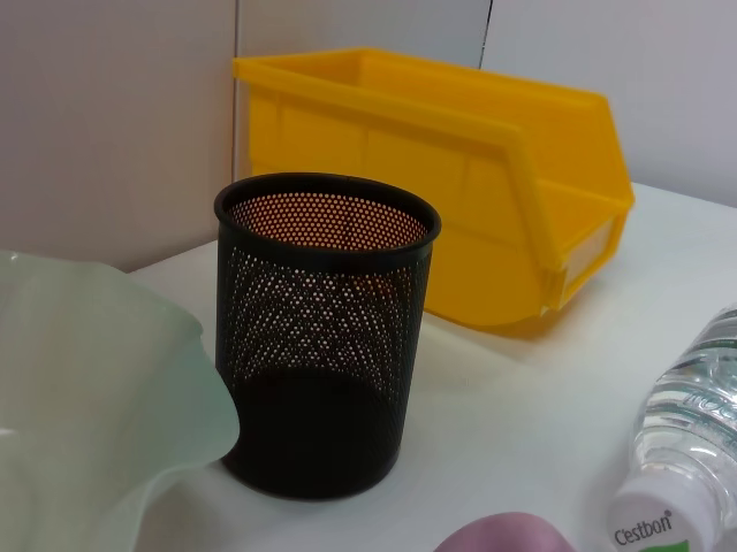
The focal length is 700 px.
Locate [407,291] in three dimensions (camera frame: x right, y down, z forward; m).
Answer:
(0.016, 0.004, 0.243)

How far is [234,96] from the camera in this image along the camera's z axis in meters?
0.447

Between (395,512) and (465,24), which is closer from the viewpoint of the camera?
(395,512)

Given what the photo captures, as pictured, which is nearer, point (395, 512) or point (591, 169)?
point (395, 512)

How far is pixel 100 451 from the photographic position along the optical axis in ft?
0.875

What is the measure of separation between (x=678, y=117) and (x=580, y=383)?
440mm

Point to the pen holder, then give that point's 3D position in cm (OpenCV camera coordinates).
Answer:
(323, 332), at (-1.3, 1.8, 23.9)

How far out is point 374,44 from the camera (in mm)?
570

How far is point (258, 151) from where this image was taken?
433mm

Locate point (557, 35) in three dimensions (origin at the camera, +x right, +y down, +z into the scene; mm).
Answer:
(201, -249, 719)

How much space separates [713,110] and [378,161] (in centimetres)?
44.7

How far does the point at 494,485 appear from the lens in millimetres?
284

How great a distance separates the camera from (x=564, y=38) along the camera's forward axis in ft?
2.350

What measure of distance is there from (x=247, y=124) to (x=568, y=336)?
0.243 m

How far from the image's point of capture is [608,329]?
416mm

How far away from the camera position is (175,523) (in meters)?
0.250

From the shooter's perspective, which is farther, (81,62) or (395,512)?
(81,62)

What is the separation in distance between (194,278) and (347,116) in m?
0.133
